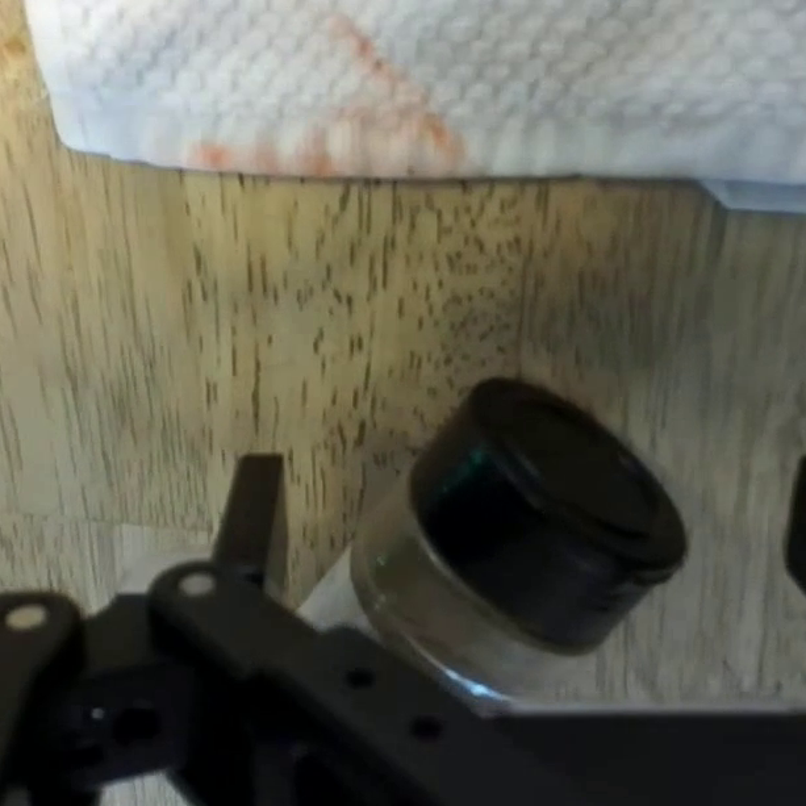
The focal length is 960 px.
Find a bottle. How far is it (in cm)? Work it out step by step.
Pixel: (521, 538)
Endpoints: (404, 479), (597, 646)
Size in the image = sqrt((597 - 404)^2 + (646 - 479)^2) = 255 px
Physical size: about 4.1 cm
Distance = focal length * physical size / size in the image = 960 * 4.1 / 255 = 15.4 cm
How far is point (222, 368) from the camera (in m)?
0.197
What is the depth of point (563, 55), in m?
0.157
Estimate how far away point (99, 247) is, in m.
0.192
